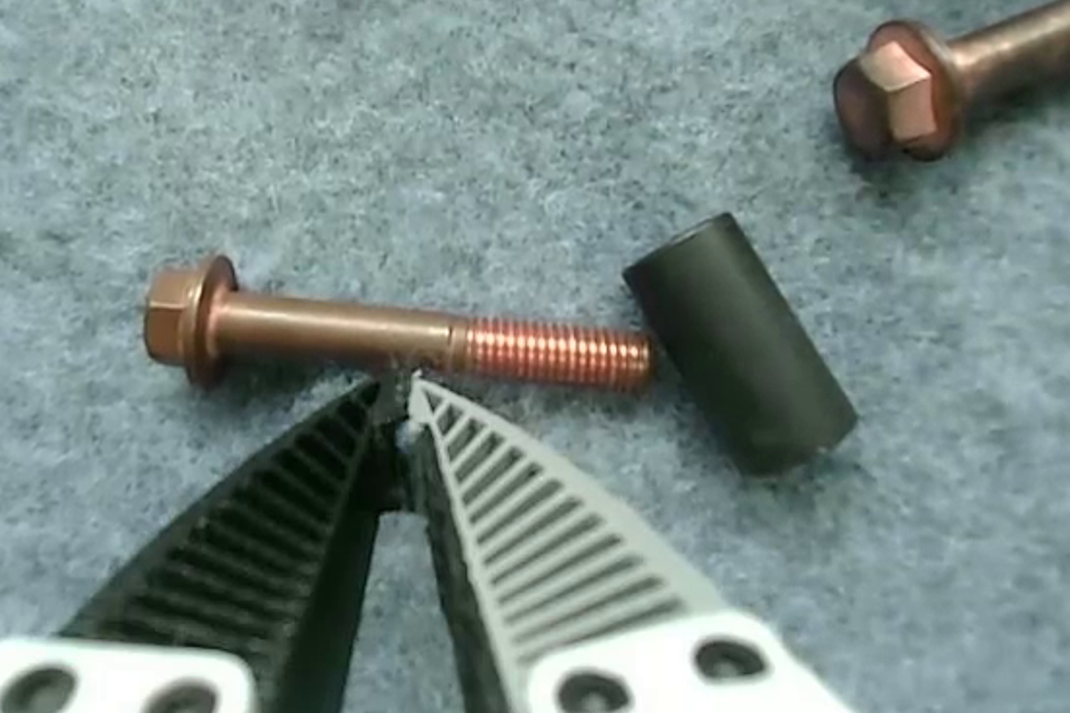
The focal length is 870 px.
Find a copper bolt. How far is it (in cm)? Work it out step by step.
Pixel: (390, 334)
Endpoints: (146, 318), (580, 326)
Apparent size = √((580 − 146)² + (326 − 318)²) = 434 px
Physical size ≈ 6.4 cm
Distance = focal length × physical size / apparent size = 870 × 6.4 / 434 = 12.8 cm
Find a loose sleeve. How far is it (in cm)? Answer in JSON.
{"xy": [737, 341], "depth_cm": 12.0}
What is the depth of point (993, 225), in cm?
13.0
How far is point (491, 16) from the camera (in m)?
0.142
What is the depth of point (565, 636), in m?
0.080
